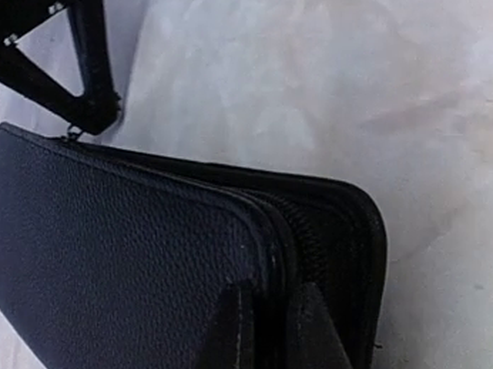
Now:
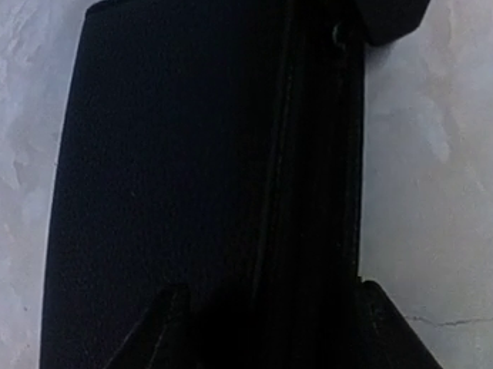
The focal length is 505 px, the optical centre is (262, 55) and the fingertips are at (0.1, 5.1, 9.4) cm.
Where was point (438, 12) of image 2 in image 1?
[282, 39]
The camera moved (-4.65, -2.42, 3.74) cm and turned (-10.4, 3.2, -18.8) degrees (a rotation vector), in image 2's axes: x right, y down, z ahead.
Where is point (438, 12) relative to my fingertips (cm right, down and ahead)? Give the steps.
In image 1: (282, 39)
Lens distortion: small
With the camera's turn undone = (282, 39) rotated by (10.4, -3.2, 18.8) degrees = (274, -50)
Shift in x = 274 - 438 = -164 px
Pixels from centre = 274 - 262 = 12 px
Depth = (focal length * move right - pixels from centre * move ahead) / shift = (505 * (-4.65) - 12 * 3.74) / (-164) = (-2348.25 - 44.88) / (-164) = -2393.13 / (-164) = 14.6 cm
Right of the camera ~ 5.3 cm
Down from the camera ~ -1.3 cm
From the fingertips = (right, down, depth) - fingertips = (5.3, -1.3, 14.6) - (0.1, 5.1, 9.4) = (5.2, -6.4, 5.2) cm
If I closed now, would that point be between the fingertips? no
